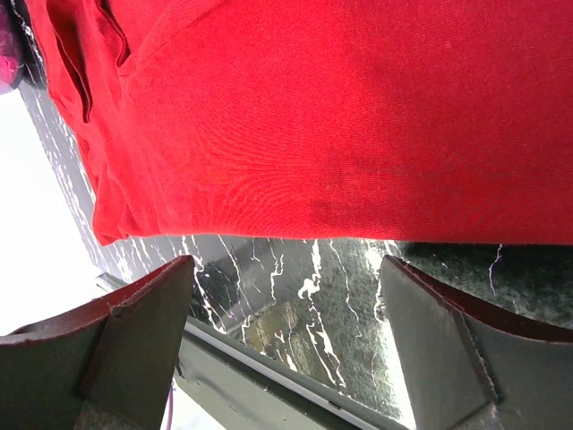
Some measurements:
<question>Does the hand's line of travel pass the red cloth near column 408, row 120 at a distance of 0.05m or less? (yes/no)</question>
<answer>No</answer>
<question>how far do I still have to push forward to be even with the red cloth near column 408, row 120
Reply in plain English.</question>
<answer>Only counting the approach direction, the red cloth near column 408, row 120 is forward of the fingertip plane by 0.026m.</answer>
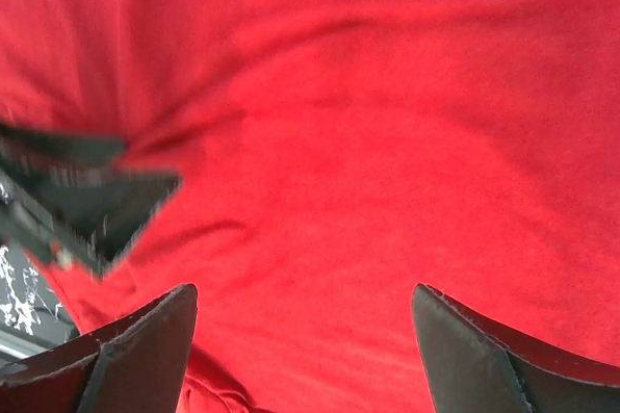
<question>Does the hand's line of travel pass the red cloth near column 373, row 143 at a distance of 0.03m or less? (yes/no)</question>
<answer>No</answer>
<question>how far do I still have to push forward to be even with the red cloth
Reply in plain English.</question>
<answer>Only counting the approach direction, the red cloth is forward of the fingertip plane by 0.135m.</answer>
